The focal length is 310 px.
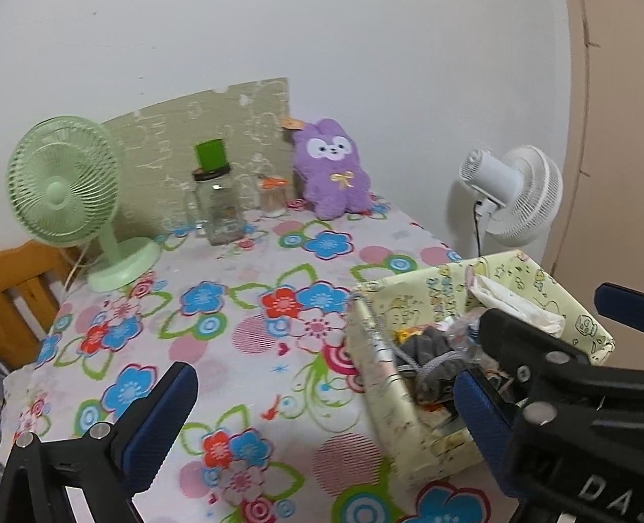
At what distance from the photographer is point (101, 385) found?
29.4cm

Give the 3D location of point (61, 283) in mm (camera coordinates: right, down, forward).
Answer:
(-644, 44, 567)

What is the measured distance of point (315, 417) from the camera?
259mm

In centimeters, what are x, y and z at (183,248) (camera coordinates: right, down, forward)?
(-26.8, -2.6, 56.2)

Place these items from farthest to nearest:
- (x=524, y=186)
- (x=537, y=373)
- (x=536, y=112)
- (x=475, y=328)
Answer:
(x=536, y=112) > (x=524, y=186) > (x=475, y=328) > (x=537, y=373)

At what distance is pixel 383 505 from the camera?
18.2cm

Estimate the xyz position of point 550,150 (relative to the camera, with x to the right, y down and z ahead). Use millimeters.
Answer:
(875, -441, 905)

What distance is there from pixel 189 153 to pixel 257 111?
166 millimetres

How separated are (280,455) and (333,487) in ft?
0.179

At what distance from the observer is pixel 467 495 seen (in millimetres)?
175

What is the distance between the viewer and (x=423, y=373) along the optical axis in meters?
0.199

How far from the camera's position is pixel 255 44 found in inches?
20.11

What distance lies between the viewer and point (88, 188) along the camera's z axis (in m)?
0.351

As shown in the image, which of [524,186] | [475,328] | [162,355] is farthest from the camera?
[524,186]

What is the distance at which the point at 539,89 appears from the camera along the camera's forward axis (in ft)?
2.474

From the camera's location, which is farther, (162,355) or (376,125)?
(376,125)

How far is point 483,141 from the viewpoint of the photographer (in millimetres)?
797

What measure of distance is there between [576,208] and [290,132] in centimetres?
108.1

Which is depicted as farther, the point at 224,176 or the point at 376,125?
the point at 376,125

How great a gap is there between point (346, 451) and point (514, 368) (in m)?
0.202

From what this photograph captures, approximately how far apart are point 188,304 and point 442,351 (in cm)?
35.0

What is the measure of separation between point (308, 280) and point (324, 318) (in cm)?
8.3

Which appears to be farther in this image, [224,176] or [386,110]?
[386,110]
